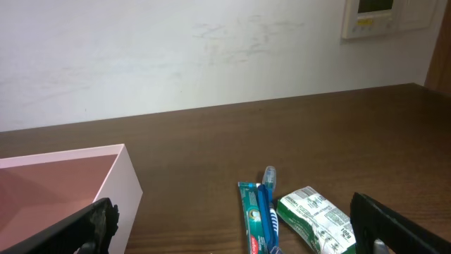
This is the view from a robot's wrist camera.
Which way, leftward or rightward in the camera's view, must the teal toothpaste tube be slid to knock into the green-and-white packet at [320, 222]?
Rightward.

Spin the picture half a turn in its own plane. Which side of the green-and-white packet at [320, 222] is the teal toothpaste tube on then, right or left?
Right.

